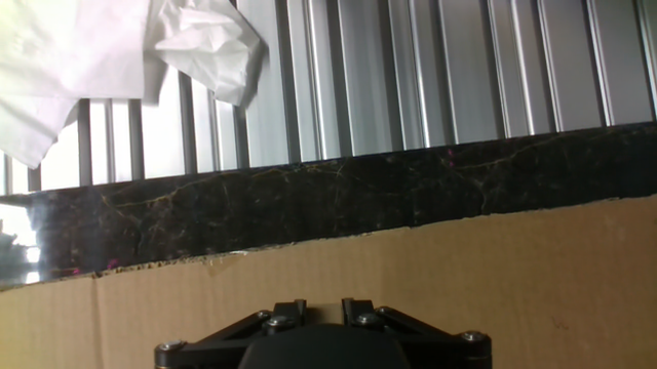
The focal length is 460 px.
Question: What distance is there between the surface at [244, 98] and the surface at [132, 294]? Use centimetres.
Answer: 16.6 cm

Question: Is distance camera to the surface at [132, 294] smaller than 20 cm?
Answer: nope

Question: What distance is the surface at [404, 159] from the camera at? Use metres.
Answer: 0.351 m

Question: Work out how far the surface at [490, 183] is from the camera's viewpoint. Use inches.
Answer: 13.7 in

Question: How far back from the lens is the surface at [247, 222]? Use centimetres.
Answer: 34.6 cm

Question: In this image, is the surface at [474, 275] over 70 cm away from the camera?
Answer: nope

